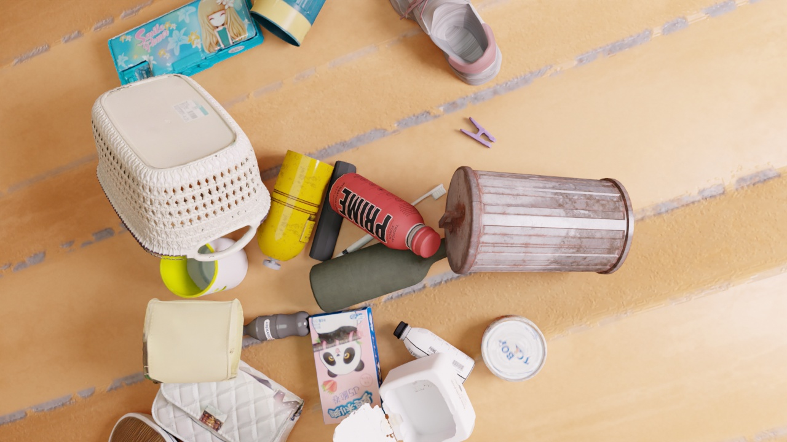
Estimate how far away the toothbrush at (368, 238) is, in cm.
80.4
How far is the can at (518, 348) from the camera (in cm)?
75.7
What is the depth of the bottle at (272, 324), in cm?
81.4
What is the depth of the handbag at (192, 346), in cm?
76.1
